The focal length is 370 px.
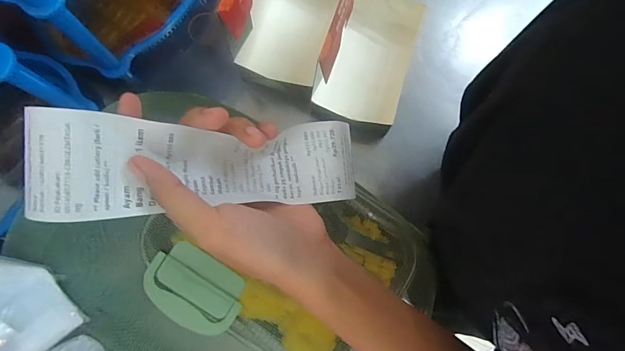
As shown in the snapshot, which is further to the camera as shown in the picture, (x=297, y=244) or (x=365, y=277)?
(x=365, y=277)

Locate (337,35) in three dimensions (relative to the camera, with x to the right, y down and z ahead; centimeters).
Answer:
(2.7, -14.8, 38.7)

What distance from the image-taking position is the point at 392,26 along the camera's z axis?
1.762ft

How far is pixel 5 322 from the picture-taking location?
334 mm

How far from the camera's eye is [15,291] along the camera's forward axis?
33.5 cm

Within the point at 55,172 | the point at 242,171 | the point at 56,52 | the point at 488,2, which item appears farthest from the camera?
the point at 488,2

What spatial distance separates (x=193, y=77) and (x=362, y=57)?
24.8 cm

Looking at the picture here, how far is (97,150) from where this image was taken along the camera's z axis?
192 mm

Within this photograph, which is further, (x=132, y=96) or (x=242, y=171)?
(x=242, y=171)

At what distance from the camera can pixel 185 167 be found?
221 millimetres

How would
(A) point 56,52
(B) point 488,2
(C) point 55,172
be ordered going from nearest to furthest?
(C) point 55,172 → (A) point 56,52 → (B) point 488,2

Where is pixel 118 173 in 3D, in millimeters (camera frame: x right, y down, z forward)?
(-105, -1, 200)

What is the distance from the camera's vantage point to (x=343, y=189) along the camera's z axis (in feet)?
0.85

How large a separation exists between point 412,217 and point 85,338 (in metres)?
0.39

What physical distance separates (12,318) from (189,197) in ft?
0.90

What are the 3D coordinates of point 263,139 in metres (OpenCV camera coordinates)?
(-0.028, -0.021, 0.211)

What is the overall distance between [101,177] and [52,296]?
215mm

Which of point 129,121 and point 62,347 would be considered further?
point 62,347

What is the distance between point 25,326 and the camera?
33.7 centimetres

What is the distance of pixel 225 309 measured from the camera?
1.083 feet

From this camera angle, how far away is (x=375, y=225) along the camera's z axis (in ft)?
1.50

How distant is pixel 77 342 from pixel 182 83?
35.1 centimetres
